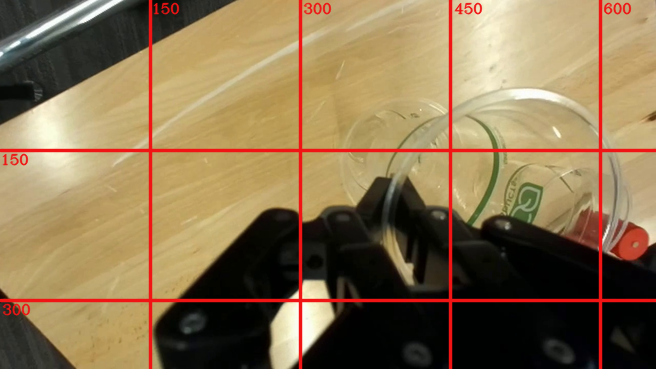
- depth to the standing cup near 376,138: 37.3 cm
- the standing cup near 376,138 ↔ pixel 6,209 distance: 35.2 cm
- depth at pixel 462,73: 37.2 cm
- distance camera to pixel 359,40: 34.9 cm
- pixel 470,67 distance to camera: 37.1 cm
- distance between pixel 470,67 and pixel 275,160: 21.3 cm
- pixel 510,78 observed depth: 38.0 cm
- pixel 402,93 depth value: 36.9 cm
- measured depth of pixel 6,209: 34.4 cm
